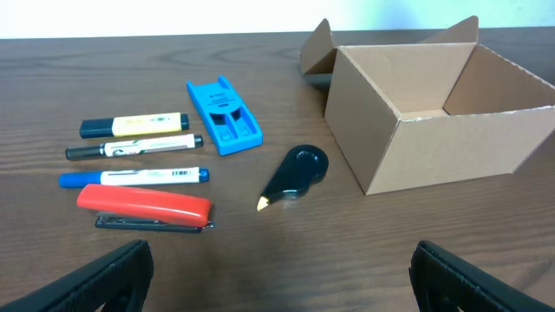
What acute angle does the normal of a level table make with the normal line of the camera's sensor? about 46°
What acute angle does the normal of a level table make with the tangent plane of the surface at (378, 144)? about 2°
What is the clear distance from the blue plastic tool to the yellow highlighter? about 1.4cm
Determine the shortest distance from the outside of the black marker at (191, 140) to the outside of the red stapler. about 6.9cm
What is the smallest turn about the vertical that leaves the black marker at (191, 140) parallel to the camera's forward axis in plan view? about 75°
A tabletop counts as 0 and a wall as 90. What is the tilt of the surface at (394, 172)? about 88°
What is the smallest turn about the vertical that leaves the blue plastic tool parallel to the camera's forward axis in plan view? about 31°
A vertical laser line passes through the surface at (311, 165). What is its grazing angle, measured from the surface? about 81°
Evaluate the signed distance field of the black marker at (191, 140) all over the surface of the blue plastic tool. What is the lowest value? about 0.9cm
